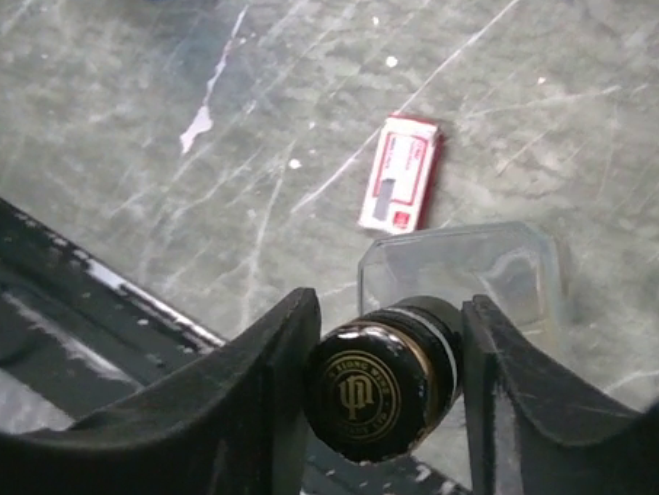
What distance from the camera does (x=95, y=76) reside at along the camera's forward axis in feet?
1.647

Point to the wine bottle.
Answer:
(473, 265)

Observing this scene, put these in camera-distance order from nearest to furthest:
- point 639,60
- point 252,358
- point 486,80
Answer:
point 252,358 → point 639,60 → point 486,80

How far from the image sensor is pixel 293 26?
435mm

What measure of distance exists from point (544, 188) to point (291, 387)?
29.7cm

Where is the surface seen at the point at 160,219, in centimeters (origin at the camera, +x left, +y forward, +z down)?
(12.1, 48.2, -2.1)

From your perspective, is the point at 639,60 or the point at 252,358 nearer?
the point at 252,358

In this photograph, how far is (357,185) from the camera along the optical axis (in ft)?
1.379

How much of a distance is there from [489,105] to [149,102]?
0.828 feet

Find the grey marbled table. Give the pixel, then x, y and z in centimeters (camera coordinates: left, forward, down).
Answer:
[604,54], at (-16.4, 35.5, -11.5)

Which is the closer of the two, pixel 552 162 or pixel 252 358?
pixel 252 358

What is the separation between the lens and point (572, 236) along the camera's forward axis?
36.6cm

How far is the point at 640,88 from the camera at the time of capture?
13.67 inches

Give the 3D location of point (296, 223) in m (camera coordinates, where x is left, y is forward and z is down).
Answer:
(0.021, 0.439, -0.017)

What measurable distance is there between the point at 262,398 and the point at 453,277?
30.7cm

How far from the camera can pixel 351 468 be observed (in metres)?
0.428

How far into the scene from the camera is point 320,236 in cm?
43.2

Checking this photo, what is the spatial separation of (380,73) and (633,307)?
0.217 meters

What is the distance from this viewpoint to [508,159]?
14.94 inches

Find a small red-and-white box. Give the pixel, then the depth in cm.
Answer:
[400,175], 39.2 cm
